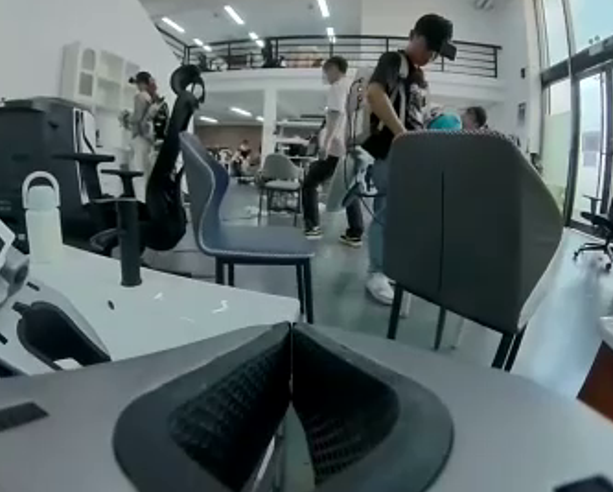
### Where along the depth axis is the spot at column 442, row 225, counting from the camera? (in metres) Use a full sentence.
The camera sees the spot at column 442, row 225 at a depth of 0.59 metres.

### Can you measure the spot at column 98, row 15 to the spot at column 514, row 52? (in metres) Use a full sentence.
Measured point to point, the spot at column 98, row 15 and the spot at column 514, row 52 are 6.78 metres apart.

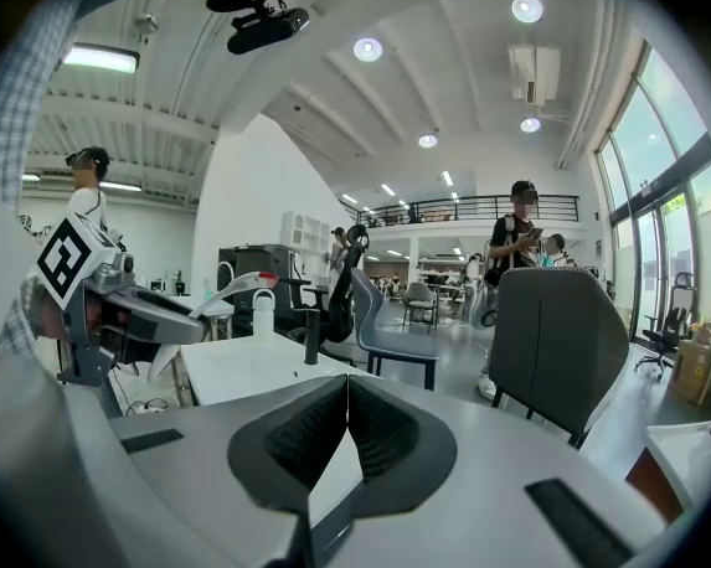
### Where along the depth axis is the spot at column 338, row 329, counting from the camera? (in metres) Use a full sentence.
The camera sees the spot at column 338, row 329 at a depth of 1.23 metres.

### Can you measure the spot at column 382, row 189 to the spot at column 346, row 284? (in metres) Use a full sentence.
Measured point to point, the spot at column 382, row 189 and the spot at column 346, row 284 are 6.36 metres apart.

